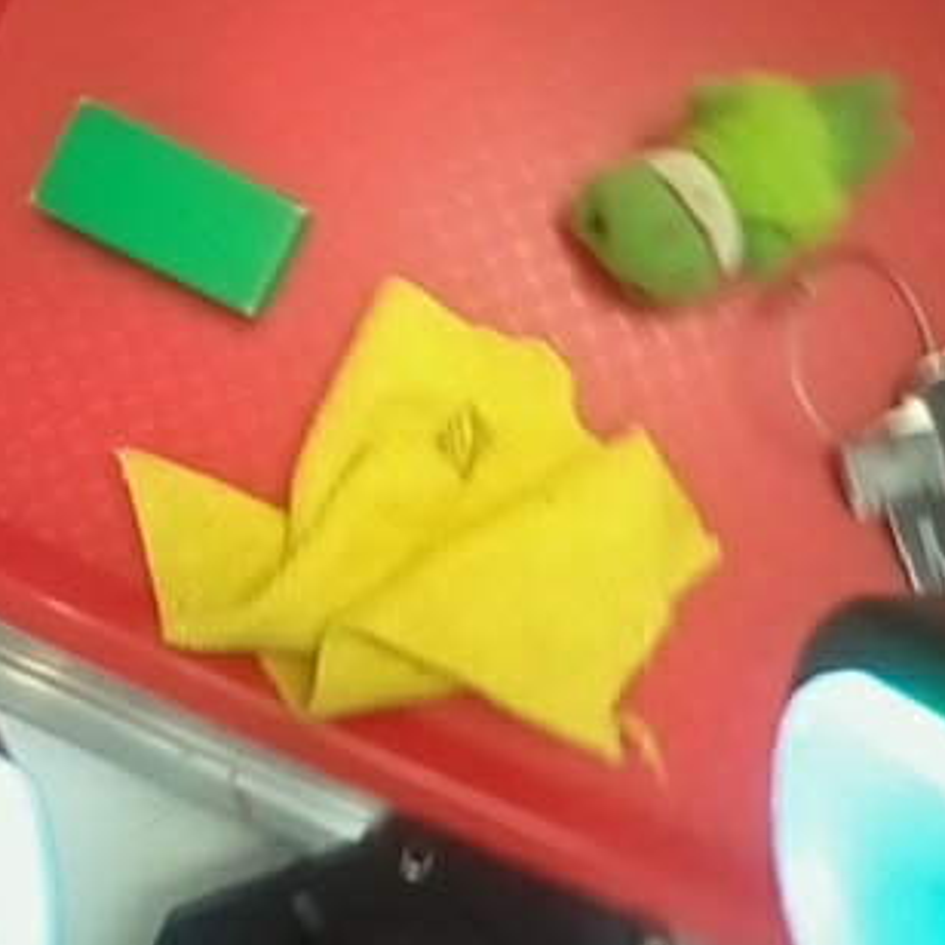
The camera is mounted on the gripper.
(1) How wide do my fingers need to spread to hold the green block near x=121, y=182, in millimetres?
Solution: ~28 mm
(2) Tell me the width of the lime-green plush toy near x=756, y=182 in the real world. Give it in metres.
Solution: ~0.040 m
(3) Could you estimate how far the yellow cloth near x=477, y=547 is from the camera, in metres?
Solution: ~0.225 m
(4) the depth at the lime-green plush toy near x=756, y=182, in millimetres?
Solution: ~216 mm
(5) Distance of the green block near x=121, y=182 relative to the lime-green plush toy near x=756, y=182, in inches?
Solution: ~5.7 in
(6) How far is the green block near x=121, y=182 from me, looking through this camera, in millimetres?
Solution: ~237 mm
